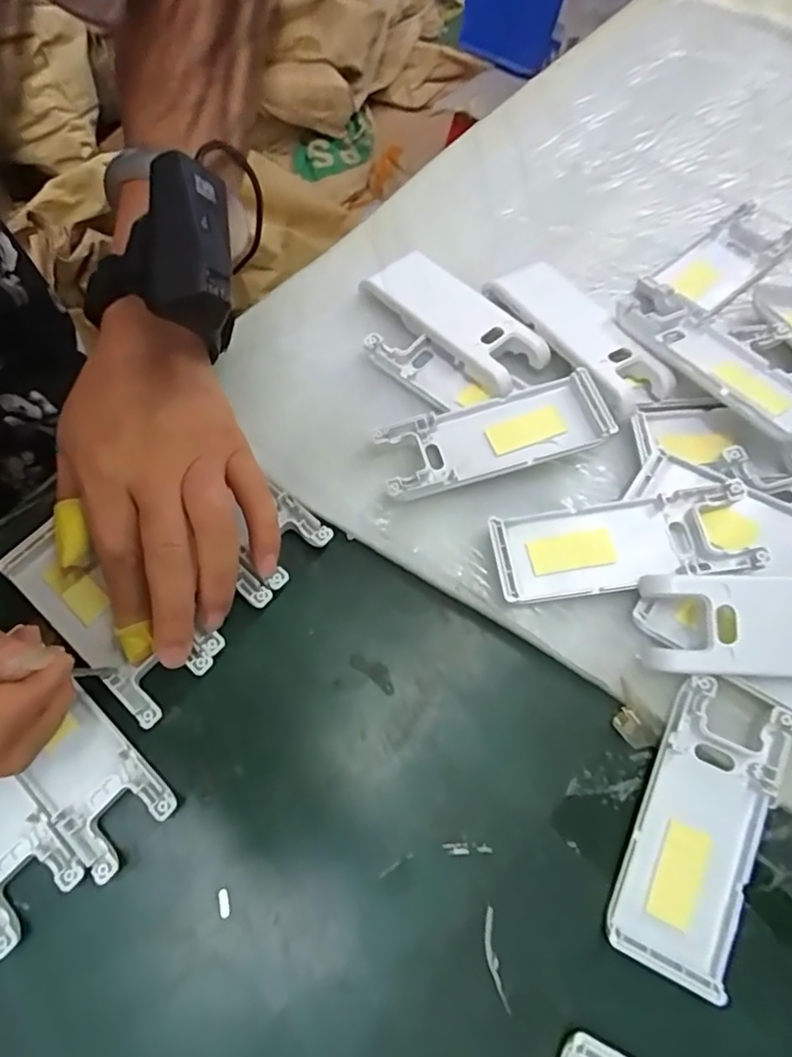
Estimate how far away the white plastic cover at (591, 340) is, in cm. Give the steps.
Opposite edges: (512, 272), (655, 403)
Actual span ≈ 9.7 cm
Apparent span = √((655 − 512)² + (403 − 272)²) = 194 px
Focal length ≈ 610 px
Depth = focal length × actual span / apparent span = 610 × 9.7 / 194 = 30.5 cm
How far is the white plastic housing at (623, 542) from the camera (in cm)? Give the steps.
Opposite edges: (488, 530), (730, 492)
Actual span ≈ 10.5 cm
Apparent span = √((730 − 488)² + (530 − 492)²) = 245 px
Depth = focal length × actual span / apparent span = 610 × 10.5 / 245 = 26.1 cm
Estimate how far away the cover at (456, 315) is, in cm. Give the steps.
Opposite edges: (398, 259), (539, 369)
Actual span ≈ 9.5 cm
Apparent span = √((539 − 398)² + (369 − 259)²) = 179 px
Depth = focal length × actual span / apparent span = 610 × 9.5 / 179 = 32.4 cm
